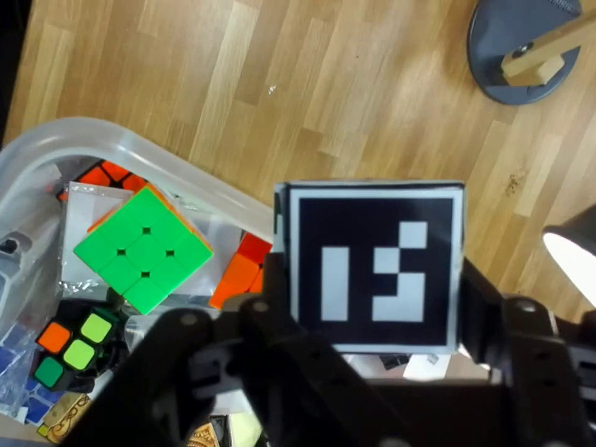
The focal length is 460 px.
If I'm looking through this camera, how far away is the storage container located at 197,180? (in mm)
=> 213 millimetres.
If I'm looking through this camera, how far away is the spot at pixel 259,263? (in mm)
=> 281 millimetres.
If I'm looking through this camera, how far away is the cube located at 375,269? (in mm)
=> 148 millimetres.
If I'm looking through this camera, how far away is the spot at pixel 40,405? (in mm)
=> 325 millimetres.
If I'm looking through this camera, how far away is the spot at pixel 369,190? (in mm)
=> 143 millimetres.
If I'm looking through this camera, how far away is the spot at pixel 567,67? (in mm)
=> 563 millimetres.
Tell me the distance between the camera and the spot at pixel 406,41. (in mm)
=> 511 millimetres.
